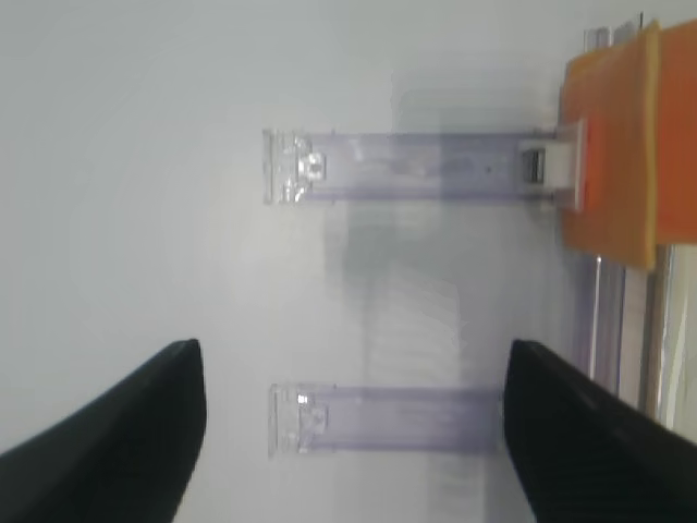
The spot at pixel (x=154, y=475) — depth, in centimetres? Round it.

9

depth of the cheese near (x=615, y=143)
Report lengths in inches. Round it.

8

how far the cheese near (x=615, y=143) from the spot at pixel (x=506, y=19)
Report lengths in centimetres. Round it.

10

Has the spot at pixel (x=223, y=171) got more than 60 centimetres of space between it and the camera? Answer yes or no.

No

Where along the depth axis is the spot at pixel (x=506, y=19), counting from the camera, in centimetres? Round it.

28

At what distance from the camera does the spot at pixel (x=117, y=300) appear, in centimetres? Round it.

30

